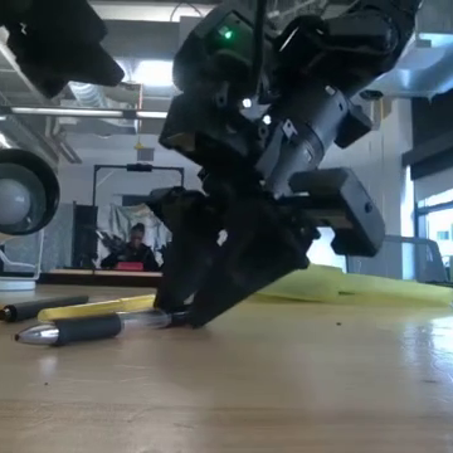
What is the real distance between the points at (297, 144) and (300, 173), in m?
0.074
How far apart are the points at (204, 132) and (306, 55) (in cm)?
12.7
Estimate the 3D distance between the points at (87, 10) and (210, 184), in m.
0.140
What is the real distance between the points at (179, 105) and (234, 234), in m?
0.091
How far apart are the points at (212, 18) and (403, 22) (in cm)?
14.8
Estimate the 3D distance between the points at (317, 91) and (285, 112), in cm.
3.3
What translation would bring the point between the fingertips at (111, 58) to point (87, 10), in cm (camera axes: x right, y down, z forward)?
-0.9, -1.5, -2.2
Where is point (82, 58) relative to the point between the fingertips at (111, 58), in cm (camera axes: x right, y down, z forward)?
-2.2, -1.0, 2.6
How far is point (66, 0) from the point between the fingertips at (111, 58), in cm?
3.6
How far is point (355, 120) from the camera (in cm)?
31.7
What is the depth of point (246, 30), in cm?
30.0
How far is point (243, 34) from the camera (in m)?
0.297
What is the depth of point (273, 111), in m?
0.299
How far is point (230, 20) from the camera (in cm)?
29.8
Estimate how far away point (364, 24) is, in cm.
29.1
